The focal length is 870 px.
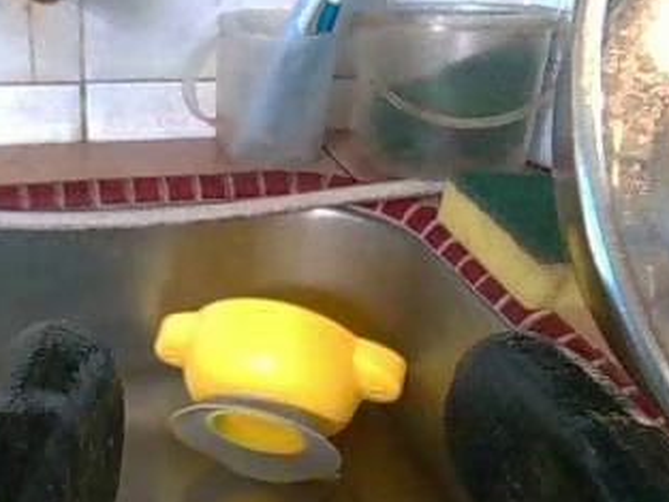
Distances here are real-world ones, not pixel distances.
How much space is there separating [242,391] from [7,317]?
138 mm

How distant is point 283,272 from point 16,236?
150mm

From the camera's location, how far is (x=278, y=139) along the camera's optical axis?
1.662ft

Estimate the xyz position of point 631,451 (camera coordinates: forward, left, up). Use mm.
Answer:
(76, -25, -17)

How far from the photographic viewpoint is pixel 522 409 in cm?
9.0

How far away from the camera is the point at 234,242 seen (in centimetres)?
48.3

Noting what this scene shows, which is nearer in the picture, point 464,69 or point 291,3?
point 464,69

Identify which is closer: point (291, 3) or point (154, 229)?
point (154, 229)

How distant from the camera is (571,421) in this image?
8.2 centimetres

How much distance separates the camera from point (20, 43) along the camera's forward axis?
1.595ft

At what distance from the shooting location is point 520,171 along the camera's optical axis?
1.680 ft

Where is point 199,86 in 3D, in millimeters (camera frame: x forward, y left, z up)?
(531, 84, 101)

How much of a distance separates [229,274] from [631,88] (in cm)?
32.8

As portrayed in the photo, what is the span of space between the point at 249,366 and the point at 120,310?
86mm

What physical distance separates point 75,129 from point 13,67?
0.052 metres

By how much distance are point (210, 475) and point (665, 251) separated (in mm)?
359

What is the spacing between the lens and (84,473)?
0.077 meters

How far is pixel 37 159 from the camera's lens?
0.493m

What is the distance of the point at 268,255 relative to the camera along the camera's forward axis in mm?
492

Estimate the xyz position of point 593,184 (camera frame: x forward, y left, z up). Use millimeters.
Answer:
(130, -36, 9)
